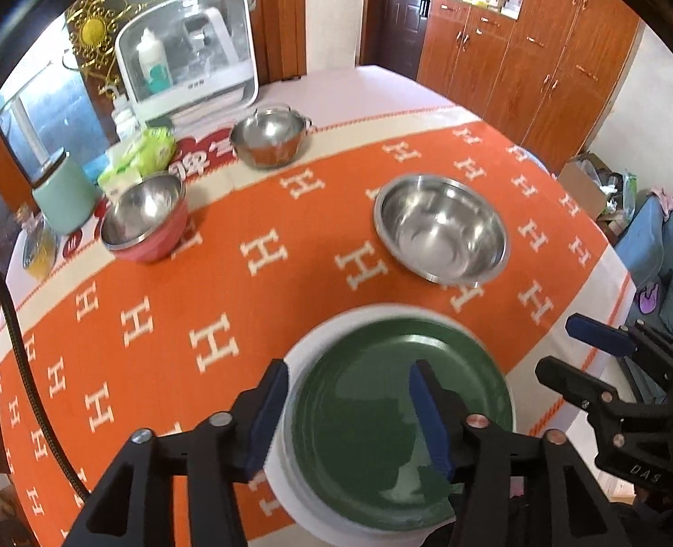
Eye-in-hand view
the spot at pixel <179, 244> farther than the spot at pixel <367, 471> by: 13.3cm.
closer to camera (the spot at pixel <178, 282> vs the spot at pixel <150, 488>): The spot at pixel <150, 488>.
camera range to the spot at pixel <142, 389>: 22.0cm.
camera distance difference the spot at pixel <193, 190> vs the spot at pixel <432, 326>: 14.2cm.
